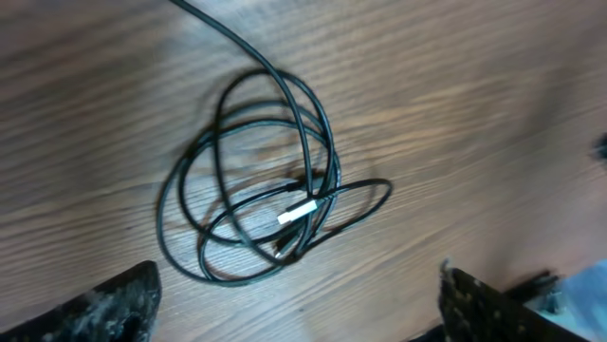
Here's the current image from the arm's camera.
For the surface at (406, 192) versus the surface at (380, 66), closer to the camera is the surface at (380, 66).
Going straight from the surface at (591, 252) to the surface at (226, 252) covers 638mm.
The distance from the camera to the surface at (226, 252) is 258mm.
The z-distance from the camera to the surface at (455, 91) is 269mm.
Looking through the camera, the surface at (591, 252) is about 536mm away.
